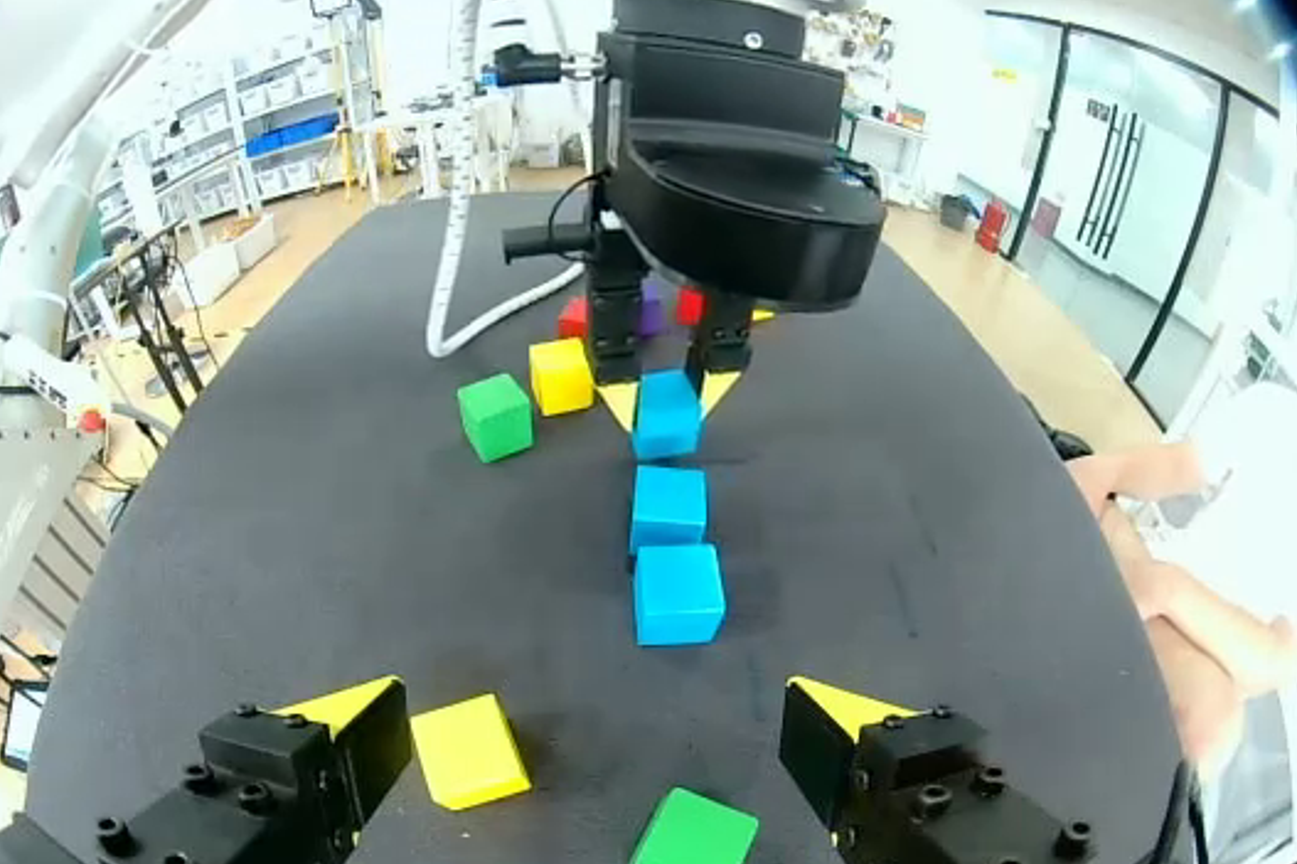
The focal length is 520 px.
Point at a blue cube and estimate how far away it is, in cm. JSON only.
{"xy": [678, 589], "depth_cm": 18.9}
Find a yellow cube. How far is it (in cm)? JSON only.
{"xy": [463, 742], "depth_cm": 14.7}
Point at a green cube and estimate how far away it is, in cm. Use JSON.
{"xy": [692, 848], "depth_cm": 12.8}
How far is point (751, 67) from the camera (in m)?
0.104
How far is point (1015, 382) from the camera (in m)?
1.809
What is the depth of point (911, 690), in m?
0.188
